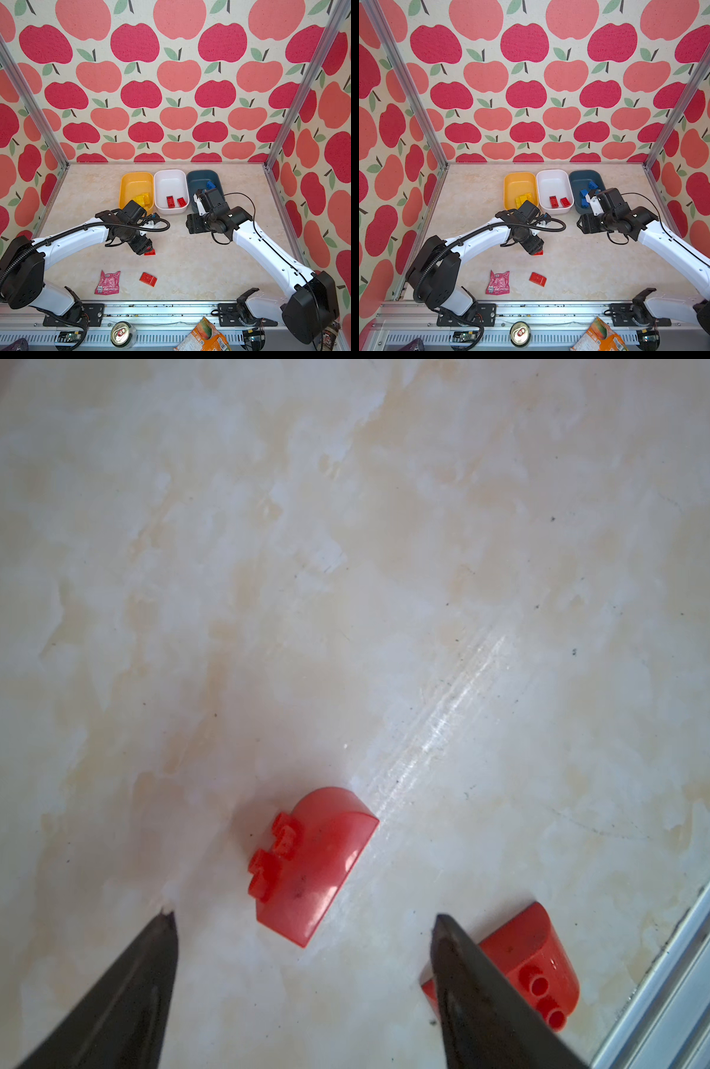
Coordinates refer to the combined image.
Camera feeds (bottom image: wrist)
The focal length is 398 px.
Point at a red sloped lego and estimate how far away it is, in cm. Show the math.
Location: (313, 866)
Edge pixels: (272, 838), (344, 881)
Apparent span = sqrt((344 - 272)^2 + (881 - 838)^2) = 84 px
Actual span: about 2.7 cm
Distance = focal length * actual span / apparent span = 398 * 2.7 / 84 = 12.8 cm
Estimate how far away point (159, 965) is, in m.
0.082
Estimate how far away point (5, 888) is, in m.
0.147
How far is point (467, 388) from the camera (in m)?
0.162
